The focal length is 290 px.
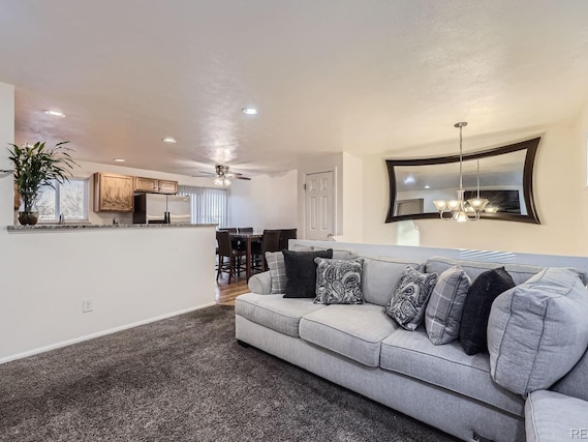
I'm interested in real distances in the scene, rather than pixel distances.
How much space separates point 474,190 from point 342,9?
3.24m

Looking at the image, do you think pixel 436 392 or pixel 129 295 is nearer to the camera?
pixel 436 392

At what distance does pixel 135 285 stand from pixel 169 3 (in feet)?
9.17

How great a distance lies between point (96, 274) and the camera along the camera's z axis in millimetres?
2999

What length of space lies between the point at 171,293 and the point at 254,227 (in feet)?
13.0

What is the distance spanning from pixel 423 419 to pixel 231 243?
14.8 ft

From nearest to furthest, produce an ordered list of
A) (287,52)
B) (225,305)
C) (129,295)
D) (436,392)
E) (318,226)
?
(436,392)
(287,52)
(129,295)
(225,305)
(318,226)

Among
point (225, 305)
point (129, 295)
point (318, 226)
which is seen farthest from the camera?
point (318, 226)

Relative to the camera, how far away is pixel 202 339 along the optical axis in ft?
9.43

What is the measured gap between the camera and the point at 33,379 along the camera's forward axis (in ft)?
7.18

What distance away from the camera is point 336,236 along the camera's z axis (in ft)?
14.4

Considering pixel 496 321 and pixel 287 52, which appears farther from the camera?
pixel 287 52

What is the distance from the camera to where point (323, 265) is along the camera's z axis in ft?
8.48

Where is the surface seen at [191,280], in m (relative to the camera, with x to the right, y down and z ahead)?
(-1.33, 0.77, 3.82)

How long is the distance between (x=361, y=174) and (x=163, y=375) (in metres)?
3.98

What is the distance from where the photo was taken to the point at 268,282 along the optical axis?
279 centimetres

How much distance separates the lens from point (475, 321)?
150 cm

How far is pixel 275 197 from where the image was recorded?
7.06 m

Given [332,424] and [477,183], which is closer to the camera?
[332,424]

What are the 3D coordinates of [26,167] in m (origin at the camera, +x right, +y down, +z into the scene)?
(-2.23, -0.45, 2.51)

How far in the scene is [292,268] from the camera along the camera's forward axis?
2.69 m

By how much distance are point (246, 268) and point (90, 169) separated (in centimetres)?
342

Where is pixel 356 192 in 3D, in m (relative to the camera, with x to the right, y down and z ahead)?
(1.06, -0.49, 4.82)
